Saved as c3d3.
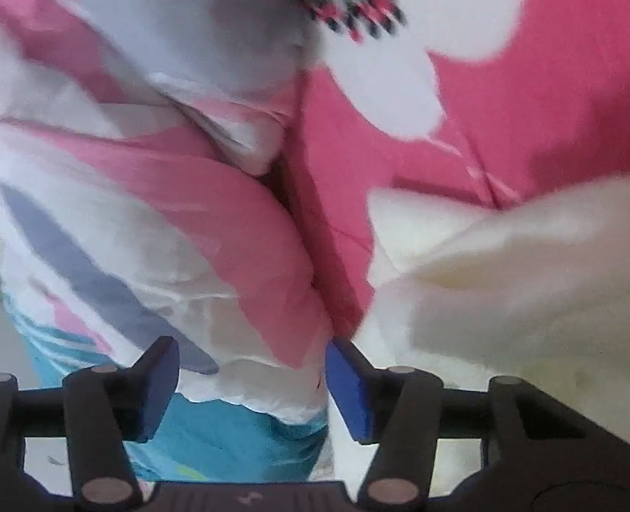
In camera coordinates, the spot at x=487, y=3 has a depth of 16.9 centimeters.
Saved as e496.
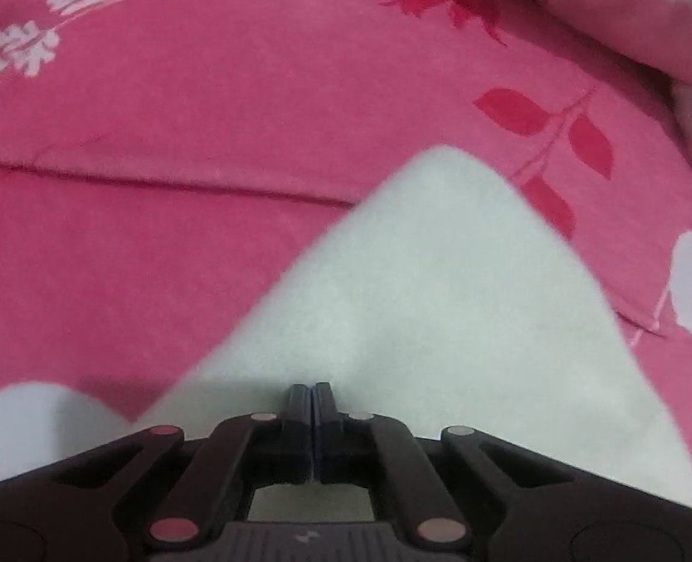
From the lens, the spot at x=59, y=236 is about 15.8 centimeters away.
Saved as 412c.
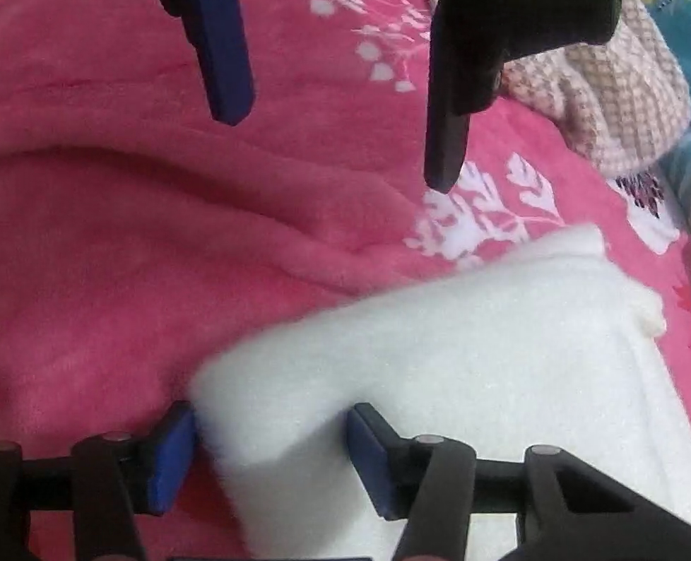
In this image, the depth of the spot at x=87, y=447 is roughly 8.2 centimeters.
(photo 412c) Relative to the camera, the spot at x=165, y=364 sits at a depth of 14.1 centimeters.
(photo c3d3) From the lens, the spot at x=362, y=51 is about 24.6 centimeters away.
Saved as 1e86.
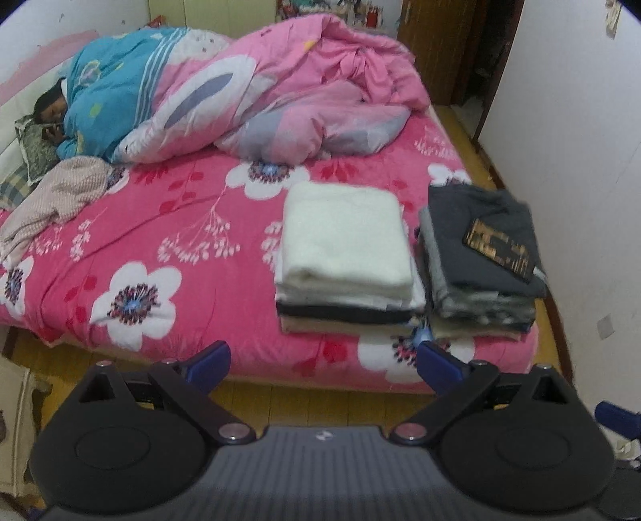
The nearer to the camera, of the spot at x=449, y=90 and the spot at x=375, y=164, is the spot at x=375, y=164.
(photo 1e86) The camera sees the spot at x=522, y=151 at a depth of 123.0 centimeters.
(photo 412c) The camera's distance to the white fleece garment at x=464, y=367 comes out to 14.6 centimeters.
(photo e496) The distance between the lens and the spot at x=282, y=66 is 21.4 centimeters.
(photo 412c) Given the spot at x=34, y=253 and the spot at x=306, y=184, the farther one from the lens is the spot at x=306, y=184.
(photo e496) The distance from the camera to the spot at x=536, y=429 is 15.1 centimeters.
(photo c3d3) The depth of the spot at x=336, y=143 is 31.2 centimeters.
